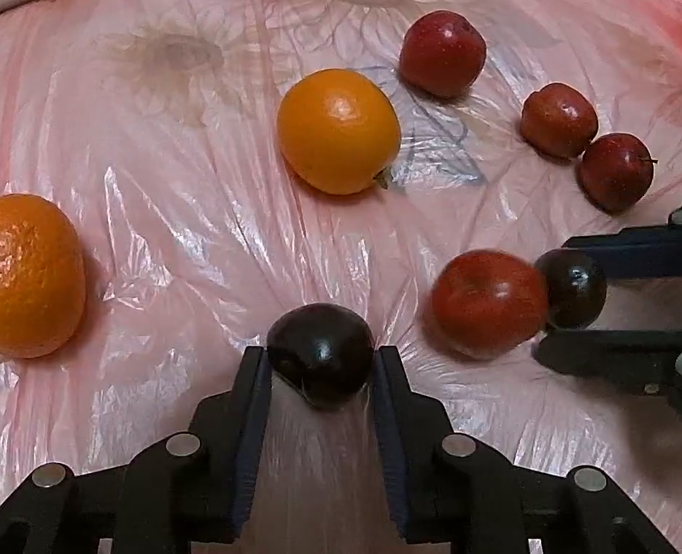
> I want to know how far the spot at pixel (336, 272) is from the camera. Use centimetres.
Around 13.1 centimetres
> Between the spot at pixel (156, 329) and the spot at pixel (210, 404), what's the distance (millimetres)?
Around 32 millimetres
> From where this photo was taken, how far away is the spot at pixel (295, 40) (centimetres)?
Around 16.8 centimetres
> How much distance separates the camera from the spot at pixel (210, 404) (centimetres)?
Around 9.5 centimetres
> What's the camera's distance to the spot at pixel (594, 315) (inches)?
Around 5.0 inches
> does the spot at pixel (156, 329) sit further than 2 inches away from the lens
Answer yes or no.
Yes
